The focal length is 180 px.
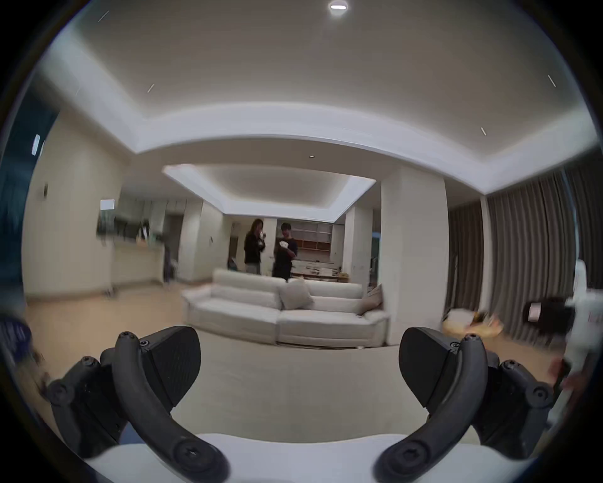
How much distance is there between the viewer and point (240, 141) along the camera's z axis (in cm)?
182.8

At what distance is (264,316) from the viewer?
81.10 inches

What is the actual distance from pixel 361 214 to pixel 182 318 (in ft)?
13.665

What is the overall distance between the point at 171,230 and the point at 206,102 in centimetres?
440.5

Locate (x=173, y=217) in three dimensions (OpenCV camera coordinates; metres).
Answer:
(-3.977, -0.783, 4.580)

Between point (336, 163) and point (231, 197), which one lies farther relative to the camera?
point (231, 197)

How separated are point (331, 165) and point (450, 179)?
1.958 m

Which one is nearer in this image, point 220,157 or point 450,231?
point 220,157

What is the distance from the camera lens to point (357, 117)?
1.737 meters

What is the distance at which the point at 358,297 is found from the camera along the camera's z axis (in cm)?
250.9

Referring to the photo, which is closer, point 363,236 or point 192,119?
point 192,119

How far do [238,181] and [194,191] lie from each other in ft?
4.055

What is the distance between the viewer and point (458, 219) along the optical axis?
275.8 cm

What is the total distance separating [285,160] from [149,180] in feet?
10.100

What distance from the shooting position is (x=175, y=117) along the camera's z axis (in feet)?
5.157

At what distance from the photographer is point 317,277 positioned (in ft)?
13.036

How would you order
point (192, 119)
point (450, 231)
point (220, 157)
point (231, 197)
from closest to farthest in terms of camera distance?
point (192, 119) → point (220, 157) → point (450, 231) → point (231, 197)

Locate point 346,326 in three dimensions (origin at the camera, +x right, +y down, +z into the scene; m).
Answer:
(0.527, 0.990, 1.908)

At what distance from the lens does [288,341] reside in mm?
1920

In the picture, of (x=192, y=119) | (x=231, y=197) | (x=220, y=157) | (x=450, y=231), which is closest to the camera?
(x=192, y=119)

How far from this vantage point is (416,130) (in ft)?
5.667

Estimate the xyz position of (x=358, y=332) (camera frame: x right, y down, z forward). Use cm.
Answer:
(68.1, 107.9, 188.6)

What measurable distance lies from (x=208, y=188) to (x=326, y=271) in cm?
387.1
